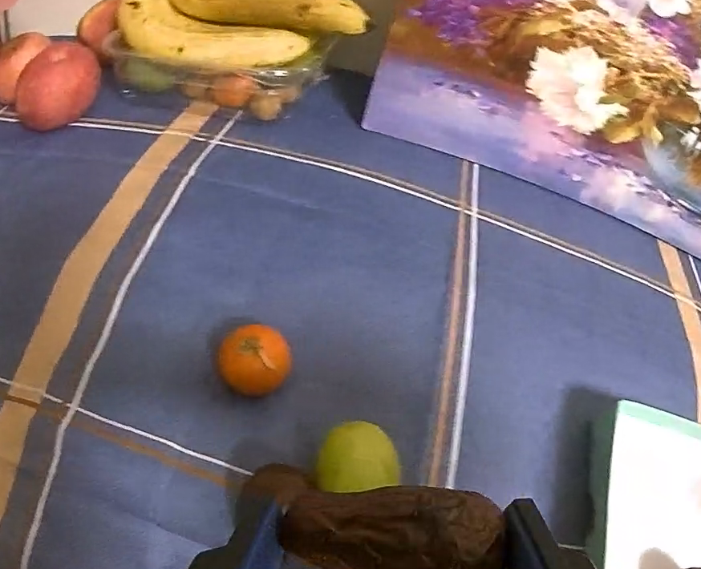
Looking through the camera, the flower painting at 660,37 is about 30 centimeters away.
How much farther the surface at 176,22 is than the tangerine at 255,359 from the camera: 13 centimeters.
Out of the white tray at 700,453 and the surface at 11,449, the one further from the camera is the white tray at 700,453.
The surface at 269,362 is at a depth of 23 centimeters.
